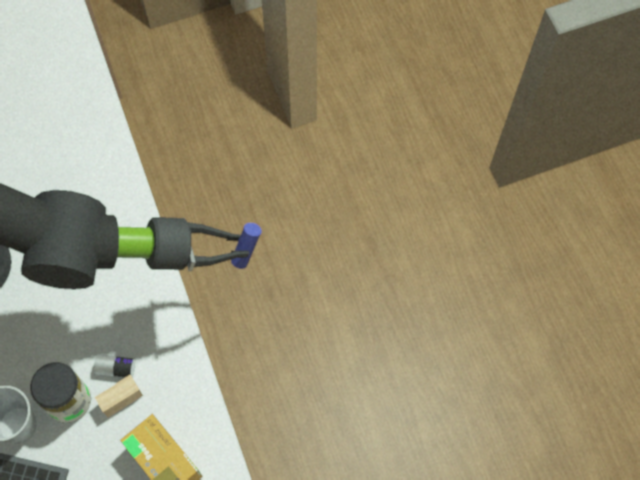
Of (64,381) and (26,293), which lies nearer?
(64,381)

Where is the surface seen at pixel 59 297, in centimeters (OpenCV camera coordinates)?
(-44.5, 9.8, 174.9)

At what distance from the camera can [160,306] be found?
1.744 metres

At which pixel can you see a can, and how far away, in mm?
(60, 392), 1575 mm

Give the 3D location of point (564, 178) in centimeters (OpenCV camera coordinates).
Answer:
(68.4, -17.2, 286.3)

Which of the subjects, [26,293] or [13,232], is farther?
[26,293]

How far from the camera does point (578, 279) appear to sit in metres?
2.750

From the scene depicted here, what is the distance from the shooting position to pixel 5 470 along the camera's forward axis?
1622mm

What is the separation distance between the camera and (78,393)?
62.73 inches

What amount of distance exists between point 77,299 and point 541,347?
137.3cm

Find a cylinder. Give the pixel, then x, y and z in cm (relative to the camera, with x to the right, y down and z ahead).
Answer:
(247, 244), at (-11.1, 0.7, 155.9)

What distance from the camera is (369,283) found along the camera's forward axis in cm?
274.3

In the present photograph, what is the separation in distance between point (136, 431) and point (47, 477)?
16.6cm

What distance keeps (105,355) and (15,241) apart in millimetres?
336

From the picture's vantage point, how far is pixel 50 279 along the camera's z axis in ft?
4.786

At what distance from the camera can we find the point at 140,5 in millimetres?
3075

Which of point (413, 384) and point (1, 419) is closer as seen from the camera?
point (1, 419)

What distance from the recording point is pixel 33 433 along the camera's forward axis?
1.659 meters

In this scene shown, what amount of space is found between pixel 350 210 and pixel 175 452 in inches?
52.78
